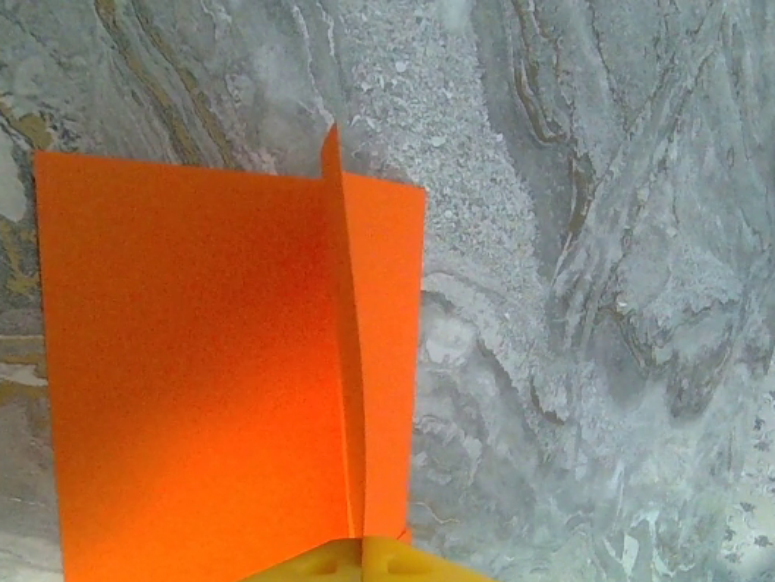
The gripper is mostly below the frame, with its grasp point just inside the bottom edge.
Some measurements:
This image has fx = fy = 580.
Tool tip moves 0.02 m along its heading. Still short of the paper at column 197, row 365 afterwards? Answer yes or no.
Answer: Yes
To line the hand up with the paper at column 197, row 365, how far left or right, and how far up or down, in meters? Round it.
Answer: Left by 0.03 m; up by 0.02 m
